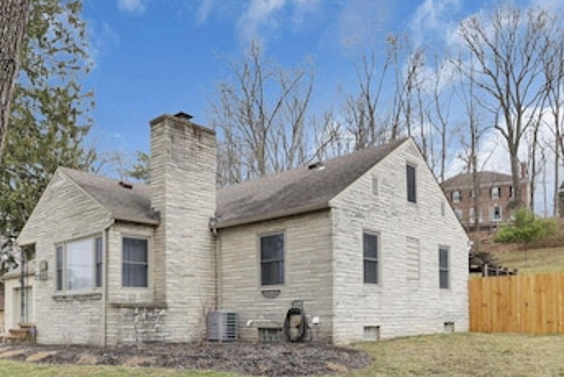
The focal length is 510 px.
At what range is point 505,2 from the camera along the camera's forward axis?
1378 inches

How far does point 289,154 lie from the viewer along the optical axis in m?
30.9

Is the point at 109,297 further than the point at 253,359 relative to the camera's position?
Yes

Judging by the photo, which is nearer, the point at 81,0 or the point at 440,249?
the point at 440,249

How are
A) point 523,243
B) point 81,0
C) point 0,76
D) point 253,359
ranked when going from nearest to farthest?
point 0,76
point 253,359
point 81,0
point 523,243

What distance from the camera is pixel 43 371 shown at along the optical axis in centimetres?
841

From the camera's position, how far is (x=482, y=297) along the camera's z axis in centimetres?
1644

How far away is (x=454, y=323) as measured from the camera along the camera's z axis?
15.9 meters

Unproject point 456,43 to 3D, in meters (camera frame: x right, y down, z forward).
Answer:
(10.93, -9.06, 35.10)

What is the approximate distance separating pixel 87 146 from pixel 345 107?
16.0 metres

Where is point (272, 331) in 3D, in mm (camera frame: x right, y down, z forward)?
(-248, 3589, 12487)

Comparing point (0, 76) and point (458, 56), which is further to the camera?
point (458, 56)

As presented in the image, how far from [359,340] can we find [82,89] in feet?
60.1

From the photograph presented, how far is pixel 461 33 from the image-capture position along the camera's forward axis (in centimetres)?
3540

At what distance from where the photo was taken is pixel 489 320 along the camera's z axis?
16.2 metres

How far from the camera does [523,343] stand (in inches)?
476

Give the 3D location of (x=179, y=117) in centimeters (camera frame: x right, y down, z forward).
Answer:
(-273, -184, 1351)

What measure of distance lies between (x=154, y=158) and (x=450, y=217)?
946 centimetres

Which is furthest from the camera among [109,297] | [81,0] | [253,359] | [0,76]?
[81,0]

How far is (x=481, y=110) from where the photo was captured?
36380 mm

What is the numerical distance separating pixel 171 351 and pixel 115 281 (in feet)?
8.46

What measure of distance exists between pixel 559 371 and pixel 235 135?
24.1 meters

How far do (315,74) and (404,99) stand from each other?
631 cm
